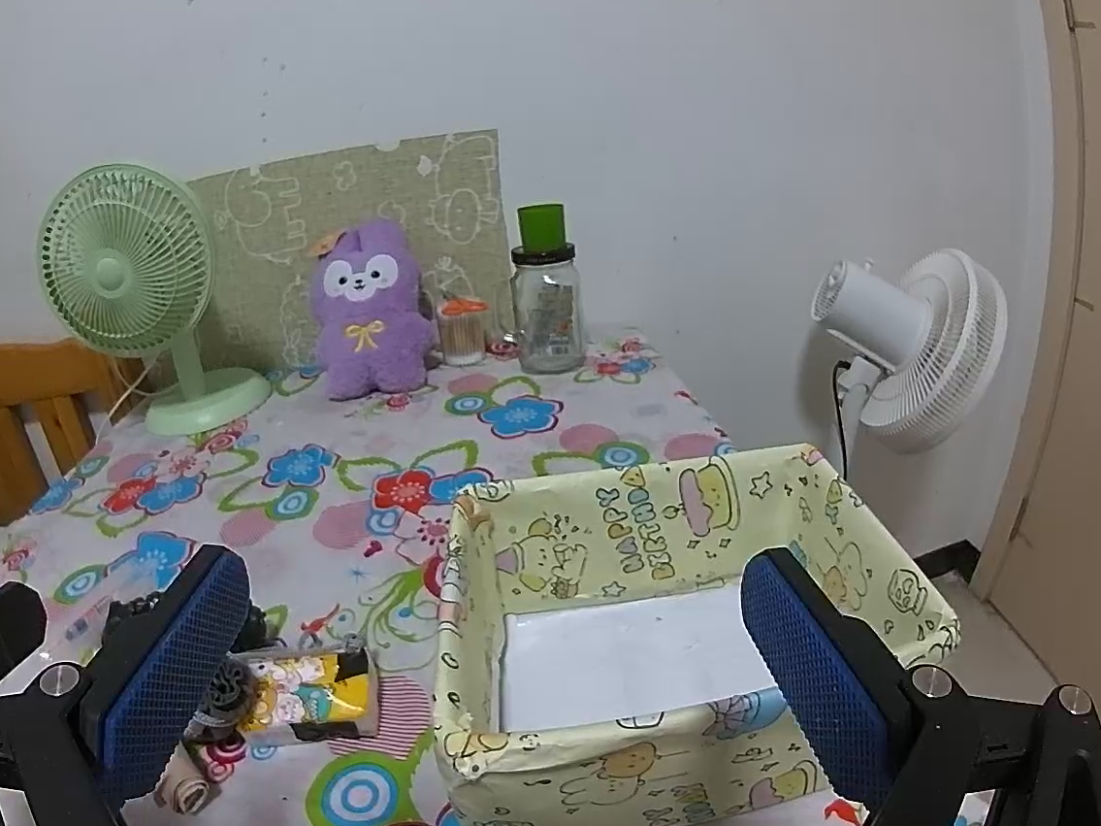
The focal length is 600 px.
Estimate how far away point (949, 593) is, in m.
1.057
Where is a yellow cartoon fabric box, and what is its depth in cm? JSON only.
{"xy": [645, 529], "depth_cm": 30.1}
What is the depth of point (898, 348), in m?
0.641
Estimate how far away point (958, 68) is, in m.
0.659
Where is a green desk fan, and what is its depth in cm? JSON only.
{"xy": [122, 240], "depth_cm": 50.8}
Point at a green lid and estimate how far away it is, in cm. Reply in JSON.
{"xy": [543, 231], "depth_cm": 62.9}
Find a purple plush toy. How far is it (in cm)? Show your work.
Pixel: (376, 341)
Opposite edges: (315, 314), (418, 301)
Size in pixels = sqrt((418 - 315)^2 + (314 - 301)^2) = 104 px
Real size ≈ 12.4 cm
Distance from the camera = focal length * real size / size in pixels = 600 * 12.4 / 104 = 71.5 cm
